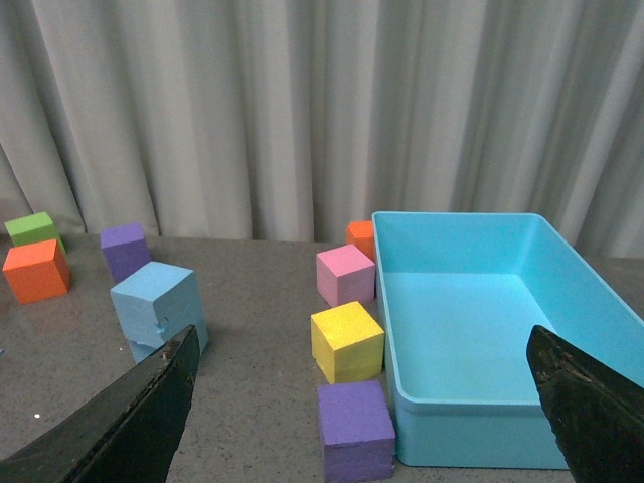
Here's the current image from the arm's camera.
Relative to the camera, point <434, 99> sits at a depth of 62 centimeters.
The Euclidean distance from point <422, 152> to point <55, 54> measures 57 centimeters.
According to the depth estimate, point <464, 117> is 60 centimeters from the camera.
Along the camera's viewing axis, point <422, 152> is 67 centimeters out.
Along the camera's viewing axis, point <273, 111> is 61 centimeters out.
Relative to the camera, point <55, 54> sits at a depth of 56 centimeters.
